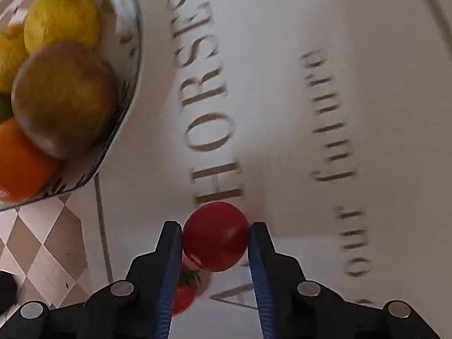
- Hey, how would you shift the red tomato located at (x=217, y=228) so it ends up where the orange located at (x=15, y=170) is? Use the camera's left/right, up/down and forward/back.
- left 120 mm, up 19 mm, forward 35 mm
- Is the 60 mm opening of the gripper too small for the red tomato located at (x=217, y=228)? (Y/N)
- N
